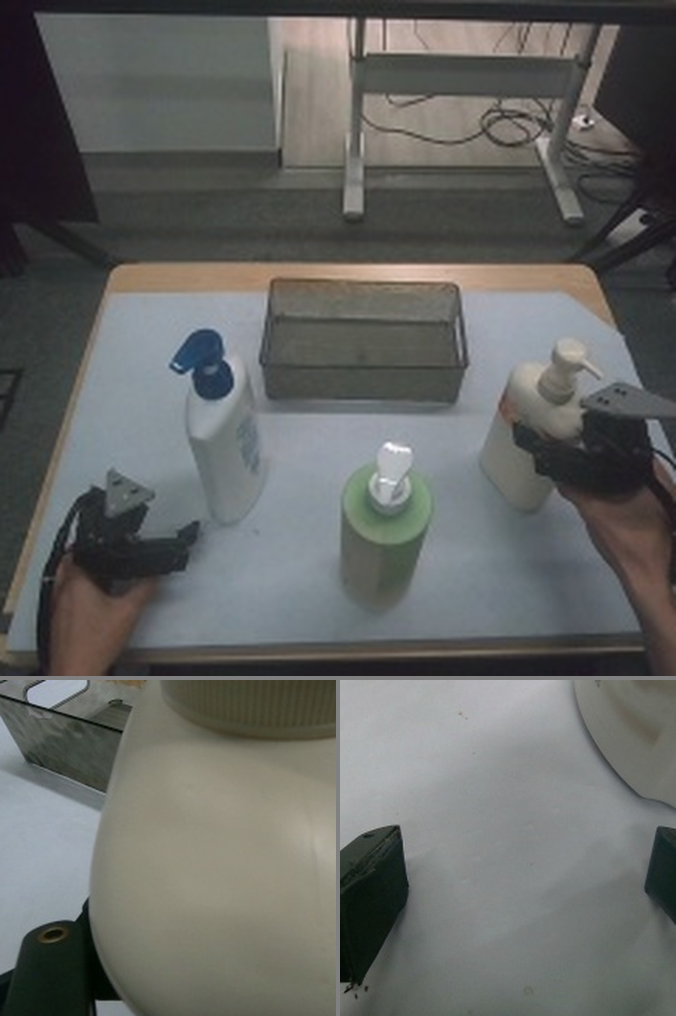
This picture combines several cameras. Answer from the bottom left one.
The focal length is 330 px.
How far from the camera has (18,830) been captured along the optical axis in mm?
309

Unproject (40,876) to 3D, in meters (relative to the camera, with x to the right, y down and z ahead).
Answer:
(-0.096, 0.022, 0.271)

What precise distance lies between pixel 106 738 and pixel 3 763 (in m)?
0.174

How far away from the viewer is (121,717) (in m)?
0.408

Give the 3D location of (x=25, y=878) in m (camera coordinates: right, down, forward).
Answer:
(-0.107, 0.023, 0.272)

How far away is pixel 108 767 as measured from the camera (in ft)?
0.946

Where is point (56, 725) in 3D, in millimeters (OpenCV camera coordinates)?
(-91, -102, 292)

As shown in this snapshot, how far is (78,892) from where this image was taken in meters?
0.256

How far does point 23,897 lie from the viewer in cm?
26.0

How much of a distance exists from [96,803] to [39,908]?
0.112m

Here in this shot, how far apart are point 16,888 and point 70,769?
125 mm

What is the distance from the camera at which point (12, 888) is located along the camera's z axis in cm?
26.7

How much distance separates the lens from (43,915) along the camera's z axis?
24.7 centimetres

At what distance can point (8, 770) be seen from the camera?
372 millimetres

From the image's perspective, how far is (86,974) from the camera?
71 mm
